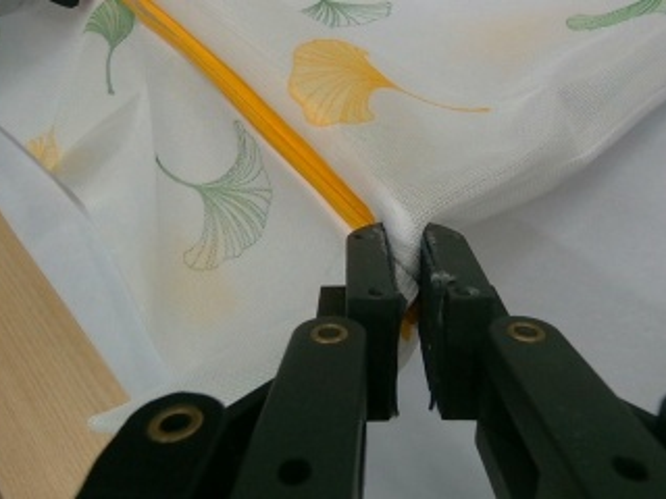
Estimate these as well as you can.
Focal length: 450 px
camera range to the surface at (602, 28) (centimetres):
16.6
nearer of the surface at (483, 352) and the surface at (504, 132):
surface at (483, 352)
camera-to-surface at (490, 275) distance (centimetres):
14.7
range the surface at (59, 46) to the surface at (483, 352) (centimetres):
32.2
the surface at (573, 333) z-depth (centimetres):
13.1
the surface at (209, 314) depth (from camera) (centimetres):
18.1
